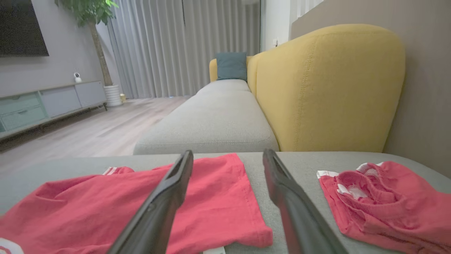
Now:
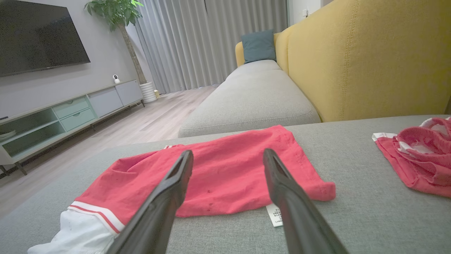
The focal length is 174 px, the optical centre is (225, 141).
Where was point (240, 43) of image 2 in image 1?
[214, 60]
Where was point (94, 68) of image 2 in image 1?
[52, 62]
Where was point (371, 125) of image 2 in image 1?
[318, 160]
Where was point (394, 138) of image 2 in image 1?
[335, 178]
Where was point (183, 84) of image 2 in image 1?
[153, 91]
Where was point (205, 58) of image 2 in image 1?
[179, 68]
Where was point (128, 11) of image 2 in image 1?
[101, 10]
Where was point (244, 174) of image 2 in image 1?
[188, 210]
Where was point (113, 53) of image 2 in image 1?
[78, 50]
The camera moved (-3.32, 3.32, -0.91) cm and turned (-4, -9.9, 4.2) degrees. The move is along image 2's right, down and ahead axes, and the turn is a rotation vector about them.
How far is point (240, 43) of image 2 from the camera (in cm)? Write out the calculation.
In image 1: (214, 60)
Lens distortion: small
Without the rotation = (214, 60) rotated by (4, 9.9, -4.2) degrees = (238, 45)
Parallax in x = 238 - 240 = -2 px, too small to triangulate
Depth: about 267.5 cm
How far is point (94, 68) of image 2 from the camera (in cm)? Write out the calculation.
In image 1: (52, 62)
Lens distortion: too large to triangulate
Depth: about 261.7 cm
